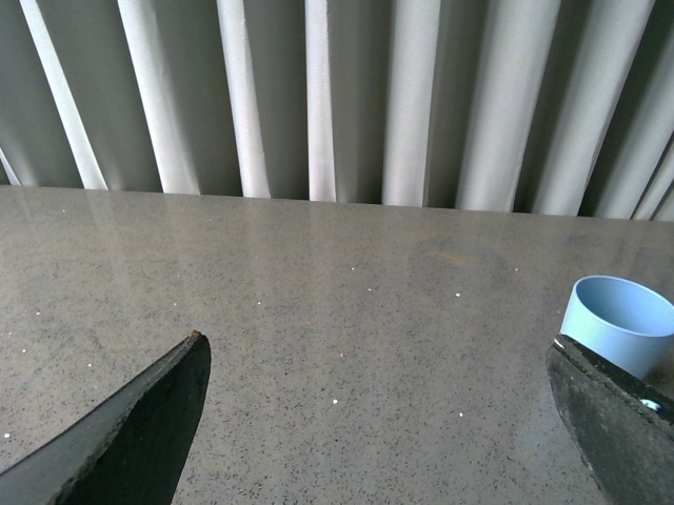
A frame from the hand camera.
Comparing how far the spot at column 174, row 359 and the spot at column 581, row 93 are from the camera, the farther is the spot at column 581, row 93.
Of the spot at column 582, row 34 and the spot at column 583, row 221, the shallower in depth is the spot at column 582, row 34.
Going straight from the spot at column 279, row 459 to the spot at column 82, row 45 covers 67.3 cm.
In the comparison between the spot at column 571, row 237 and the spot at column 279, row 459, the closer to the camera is the spot at column 279, row 459.
